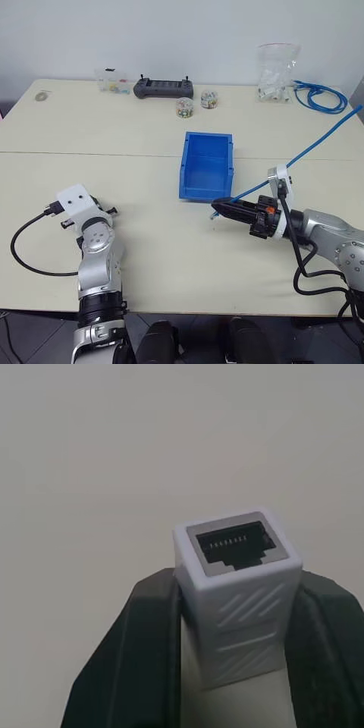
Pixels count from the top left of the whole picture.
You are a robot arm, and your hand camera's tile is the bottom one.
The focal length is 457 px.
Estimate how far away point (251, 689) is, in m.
0.10
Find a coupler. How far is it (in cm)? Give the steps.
Position in the image: (239, 581)
Edges: (189, 608), (299, 581)
Apparent span = sqrt((299 - 189)**2 + (608 - 581)**2) = 113 px
Actual span ~ 2.1 cm
Depth = focal length * actual span / apparent span = 457 * 2.1 / 113 = 8.5 cm
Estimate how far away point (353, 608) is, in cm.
7.4
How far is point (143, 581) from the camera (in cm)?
8.9
